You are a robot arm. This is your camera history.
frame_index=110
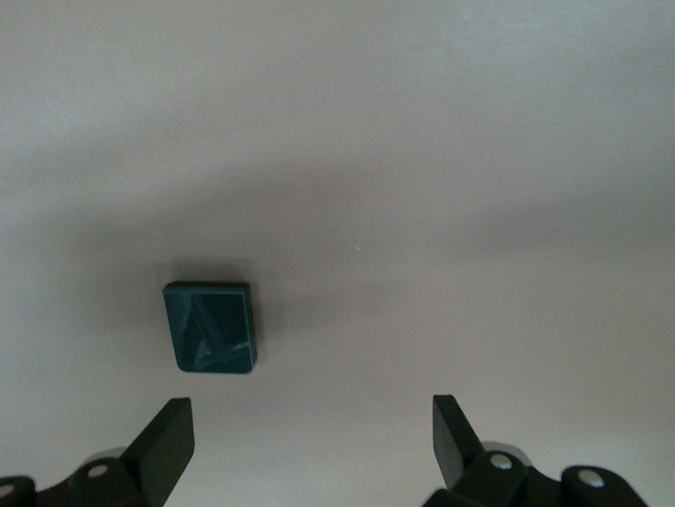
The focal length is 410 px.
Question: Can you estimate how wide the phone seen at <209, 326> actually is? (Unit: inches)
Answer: 3

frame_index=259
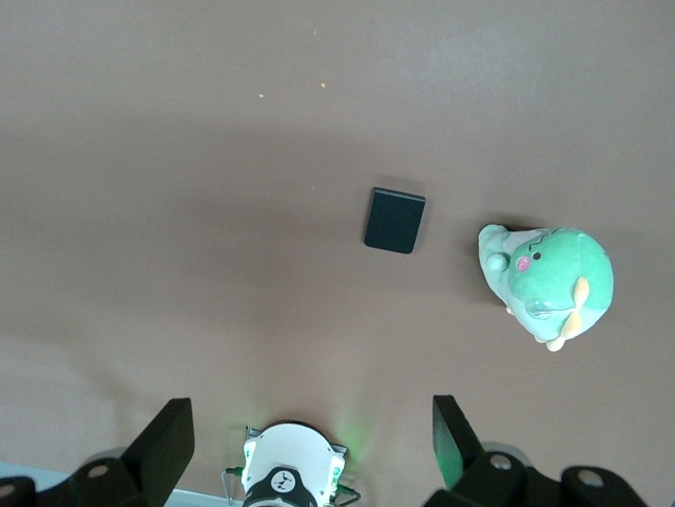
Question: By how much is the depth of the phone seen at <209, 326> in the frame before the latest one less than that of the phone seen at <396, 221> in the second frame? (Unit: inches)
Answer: 9

